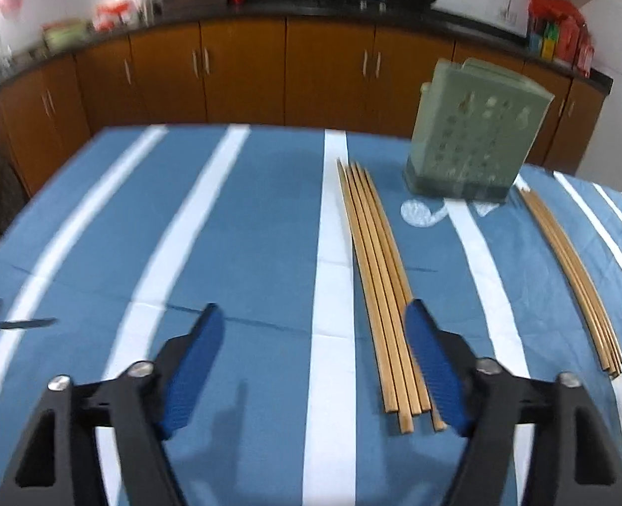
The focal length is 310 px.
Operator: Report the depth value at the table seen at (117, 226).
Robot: 251 mm.
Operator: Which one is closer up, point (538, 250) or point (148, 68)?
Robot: Point (538, 250).
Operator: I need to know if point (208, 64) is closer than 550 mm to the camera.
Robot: No.
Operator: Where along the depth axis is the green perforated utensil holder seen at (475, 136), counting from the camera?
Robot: 253 mm.
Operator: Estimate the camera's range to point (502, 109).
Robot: 225 mm.
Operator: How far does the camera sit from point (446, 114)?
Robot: 239 mm.
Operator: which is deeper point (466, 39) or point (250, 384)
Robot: Point (466, 39).
